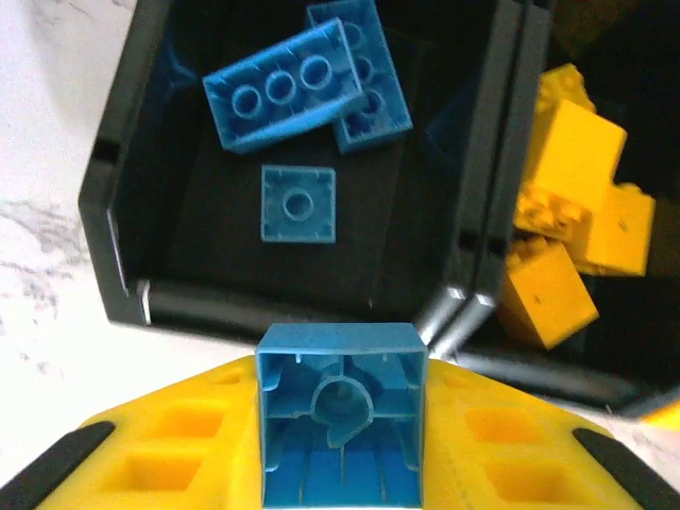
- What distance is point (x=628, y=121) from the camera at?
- about 22.8 centimeters
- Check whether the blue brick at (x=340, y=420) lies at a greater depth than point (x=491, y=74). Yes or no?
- no
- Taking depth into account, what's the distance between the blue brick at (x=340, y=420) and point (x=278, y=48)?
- about 14.8 centimeters
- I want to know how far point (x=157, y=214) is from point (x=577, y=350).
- about 21.6 centimeters
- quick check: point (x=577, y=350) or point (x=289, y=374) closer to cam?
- point (x=289, y=374)
